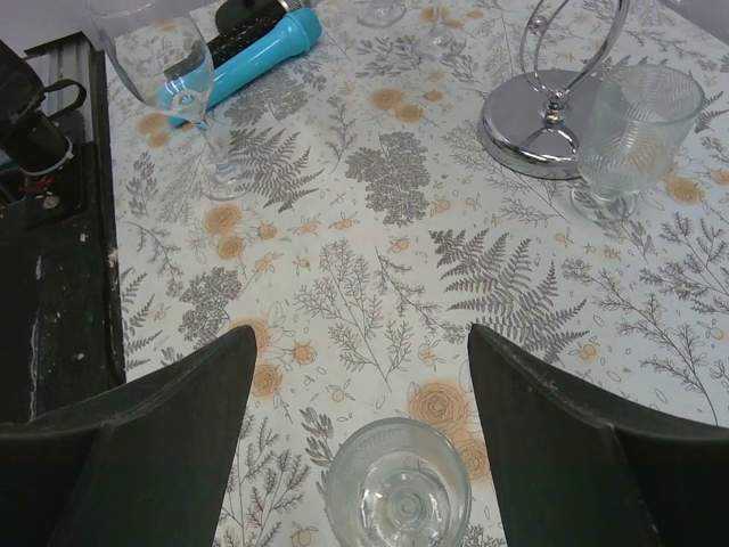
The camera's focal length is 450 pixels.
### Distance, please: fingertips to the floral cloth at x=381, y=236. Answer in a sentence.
That's about 27.9 centimeters.

